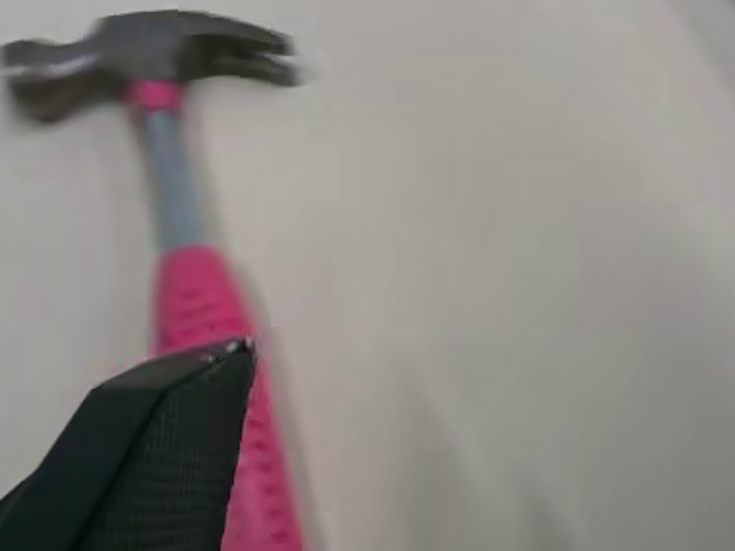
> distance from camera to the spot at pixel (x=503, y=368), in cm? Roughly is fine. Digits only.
16
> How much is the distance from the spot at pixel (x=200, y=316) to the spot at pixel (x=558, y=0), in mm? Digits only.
132
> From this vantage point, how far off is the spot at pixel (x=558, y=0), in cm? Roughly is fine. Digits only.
21
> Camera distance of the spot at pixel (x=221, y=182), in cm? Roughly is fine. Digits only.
19
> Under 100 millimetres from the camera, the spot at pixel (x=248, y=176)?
no
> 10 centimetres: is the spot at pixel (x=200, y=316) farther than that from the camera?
yes
